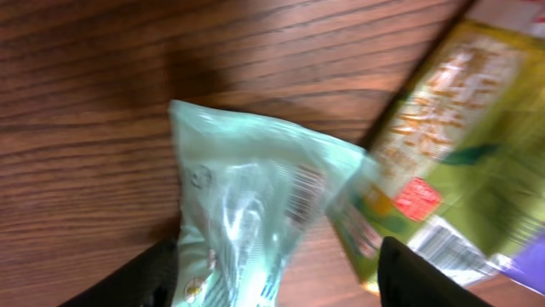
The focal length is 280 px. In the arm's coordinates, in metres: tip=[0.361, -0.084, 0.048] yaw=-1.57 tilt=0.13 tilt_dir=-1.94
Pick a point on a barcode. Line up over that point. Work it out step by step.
Barcode: at (304, 192)
Going straight down, the gripper lands at: (261, 181)
Offset right in the picture: about 0.021 m
Offset up in the picture: about -0.006 m
Picture right, in the arm's axes = (cos(yaw), sin(yaw)) = (cos(-1.57), sin(-1.57)) = (0.001, -1.000)
Picture up, in the arm's axes = (-sin(yaw), cos(yaw)) = (1.000, 0.001)
Move = offset right * picture right + offset up * picture up = 0.021 * (0.001, -1.000) + (-0.006) * (1.000, 0.001) = (-0.006, -0.021) m
Goal = tip + move = (0.361, -0.084) + (-0.006, -0.021) = (0.355, -0.105) m
Distance to move = sqrt((-0.006)^2 + (-0.021)^2) = 0.022 m
Lined up before moving (within 0.02 m)? 0.022 >= 0.02, so no
